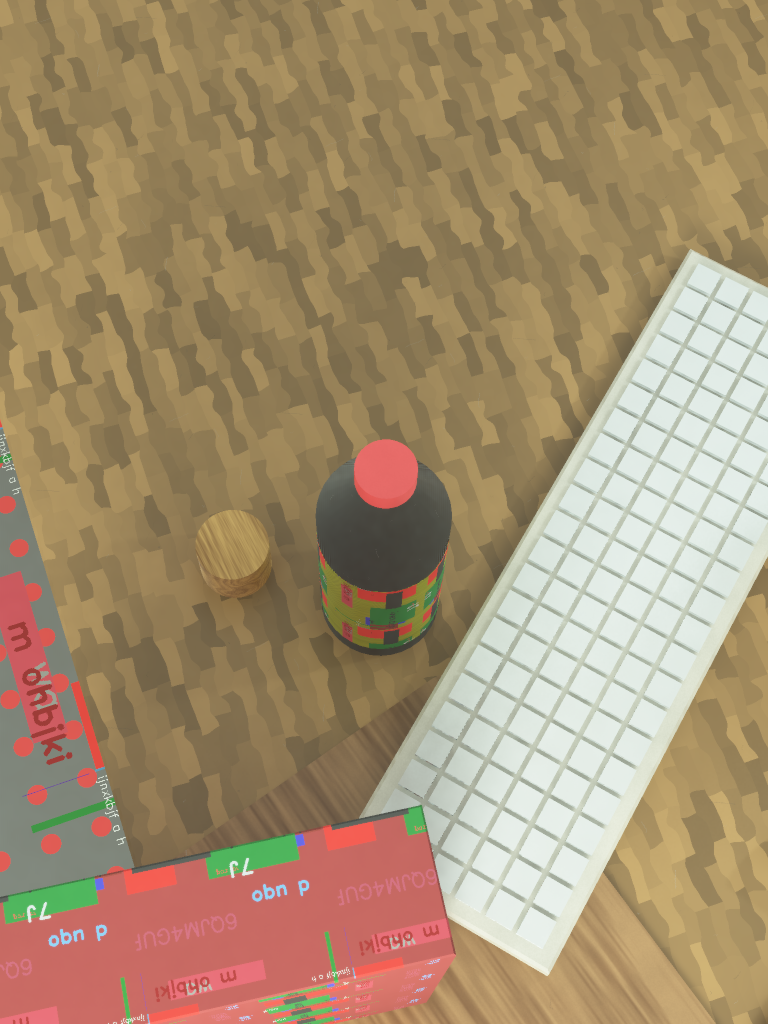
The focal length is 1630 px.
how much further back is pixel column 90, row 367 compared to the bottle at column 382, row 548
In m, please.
0.209 m

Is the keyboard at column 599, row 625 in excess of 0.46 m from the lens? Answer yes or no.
yes

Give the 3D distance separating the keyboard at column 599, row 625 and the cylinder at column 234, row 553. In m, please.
0.213 m

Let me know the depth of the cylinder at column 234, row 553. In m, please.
0.930 m

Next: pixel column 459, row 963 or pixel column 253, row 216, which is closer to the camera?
pixel column 459, row 963

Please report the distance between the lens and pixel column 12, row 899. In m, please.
0.620 m

